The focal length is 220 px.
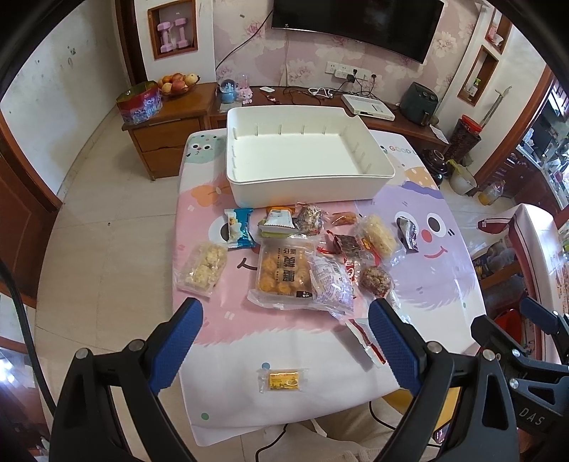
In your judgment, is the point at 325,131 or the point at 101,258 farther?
the point at 101,258

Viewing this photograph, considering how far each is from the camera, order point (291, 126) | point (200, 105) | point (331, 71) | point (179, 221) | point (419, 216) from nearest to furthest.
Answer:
point (179, 221) < point (419, 216) < point (291, 126) < point (200, 105) < point (331, 71)

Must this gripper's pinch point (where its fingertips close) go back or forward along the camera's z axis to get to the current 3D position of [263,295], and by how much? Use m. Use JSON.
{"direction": "forward", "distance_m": 0.174}

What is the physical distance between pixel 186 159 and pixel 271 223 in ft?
1.021

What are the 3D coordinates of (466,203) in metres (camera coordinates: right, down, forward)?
(1.656, -0.337, 1.446)

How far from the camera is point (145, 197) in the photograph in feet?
3.844

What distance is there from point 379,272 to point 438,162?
4.378 ft

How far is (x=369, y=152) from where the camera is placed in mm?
438

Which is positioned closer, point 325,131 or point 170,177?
point 325,131

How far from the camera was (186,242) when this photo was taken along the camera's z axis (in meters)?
0.365

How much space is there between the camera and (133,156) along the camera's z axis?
1.340 meters

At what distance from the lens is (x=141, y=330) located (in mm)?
837

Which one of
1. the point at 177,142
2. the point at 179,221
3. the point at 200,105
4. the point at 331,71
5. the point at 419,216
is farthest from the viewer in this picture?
the point at 331,71

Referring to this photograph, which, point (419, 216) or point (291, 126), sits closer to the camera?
point (419, 216)

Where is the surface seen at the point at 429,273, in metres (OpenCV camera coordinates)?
(0.298, 0.067, 0.372)

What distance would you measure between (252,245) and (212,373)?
8.61 inches

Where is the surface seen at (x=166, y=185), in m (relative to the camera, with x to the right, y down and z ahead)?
(-0.735, -0.350, 1.218)

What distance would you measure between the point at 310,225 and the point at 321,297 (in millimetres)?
137

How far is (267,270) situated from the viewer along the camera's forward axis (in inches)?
12.44

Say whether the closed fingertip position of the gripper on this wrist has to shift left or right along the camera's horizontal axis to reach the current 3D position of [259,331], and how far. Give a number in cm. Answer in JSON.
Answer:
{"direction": "left", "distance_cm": 3.5}

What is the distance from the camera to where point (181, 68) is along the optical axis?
0.904m

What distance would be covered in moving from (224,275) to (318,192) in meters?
0.218

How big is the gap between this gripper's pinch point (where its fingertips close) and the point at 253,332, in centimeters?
21.0

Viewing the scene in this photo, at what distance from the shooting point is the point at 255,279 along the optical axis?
347 mm

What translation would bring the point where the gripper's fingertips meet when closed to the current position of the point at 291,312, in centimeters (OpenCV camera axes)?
(1.3, 7.6, 19.5)

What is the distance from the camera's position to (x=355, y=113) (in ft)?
3.708

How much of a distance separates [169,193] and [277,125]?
982mm
